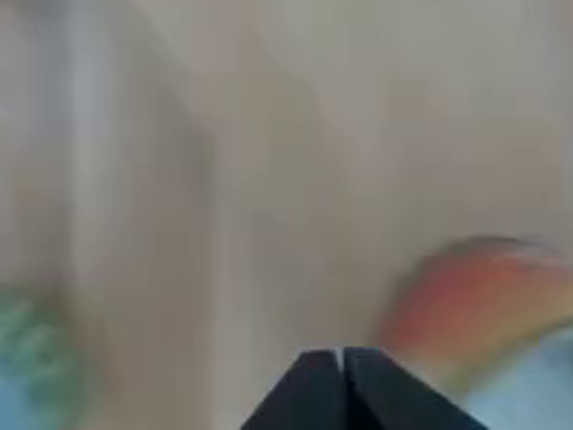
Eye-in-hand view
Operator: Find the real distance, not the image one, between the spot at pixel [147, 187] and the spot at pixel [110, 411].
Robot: Close to 7.9 cm.
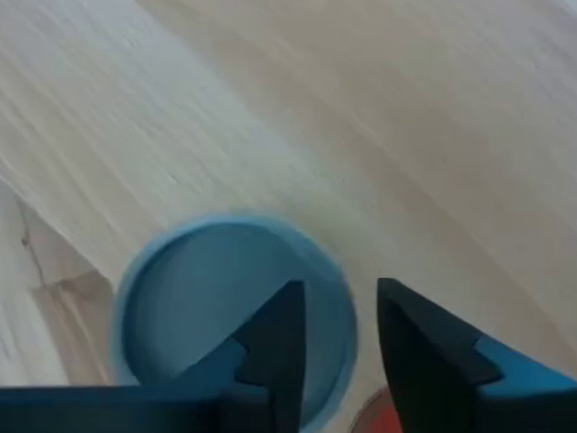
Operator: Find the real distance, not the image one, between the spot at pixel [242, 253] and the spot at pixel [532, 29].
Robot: Close to 14.7 cm.
